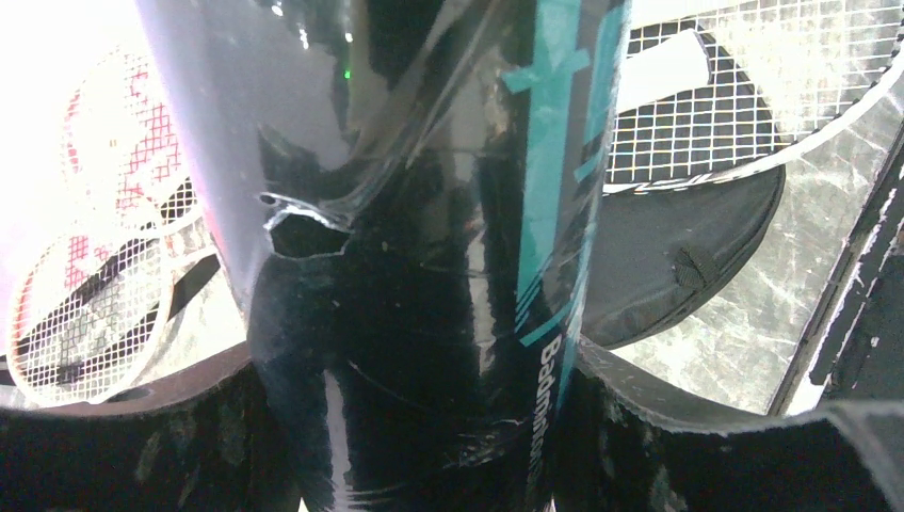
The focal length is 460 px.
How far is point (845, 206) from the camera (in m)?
0.237
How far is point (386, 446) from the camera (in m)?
0.073
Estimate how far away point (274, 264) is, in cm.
6.2
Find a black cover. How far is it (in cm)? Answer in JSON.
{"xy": [679, 239], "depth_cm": 24.9}
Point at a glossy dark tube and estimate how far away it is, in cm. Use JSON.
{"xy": [393, 122], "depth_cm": 5.1}
